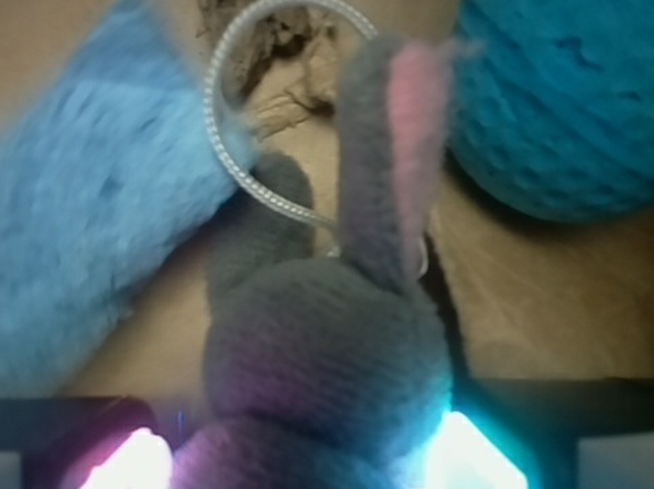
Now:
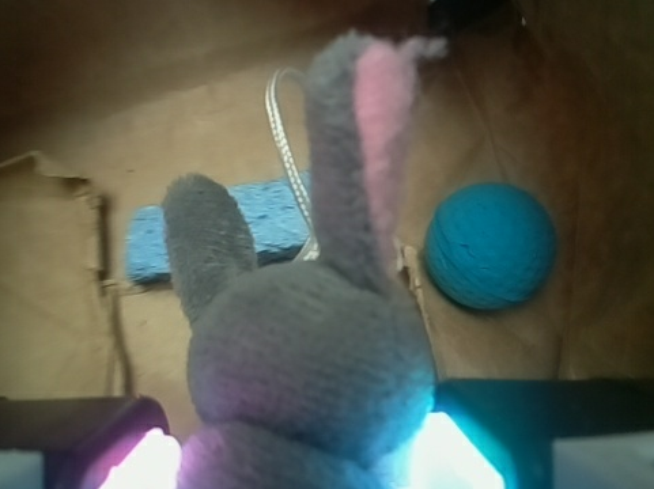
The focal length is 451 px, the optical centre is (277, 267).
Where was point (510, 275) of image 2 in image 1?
out of view
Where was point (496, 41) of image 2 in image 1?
out of view
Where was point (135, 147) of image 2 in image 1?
out of view
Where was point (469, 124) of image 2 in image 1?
out of view
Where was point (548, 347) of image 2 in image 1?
out of view
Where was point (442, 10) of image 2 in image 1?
out of view
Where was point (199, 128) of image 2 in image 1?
out of view
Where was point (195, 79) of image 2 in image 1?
out of view
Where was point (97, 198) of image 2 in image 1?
out of view
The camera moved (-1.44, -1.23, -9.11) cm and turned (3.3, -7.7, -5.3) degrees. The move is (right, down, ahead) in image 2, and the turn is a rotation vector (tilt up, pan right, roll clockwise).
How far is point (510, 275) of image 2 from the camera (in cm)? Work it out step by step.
Same point in image 1: out of view, so can't triangulate
Estimated depth ≈ 13.7 cm
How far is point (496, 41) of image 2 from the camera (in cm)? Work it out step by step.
Same point in image 1: out of view, so can't triangulate
Estimated depth ≈ 15.4 cm
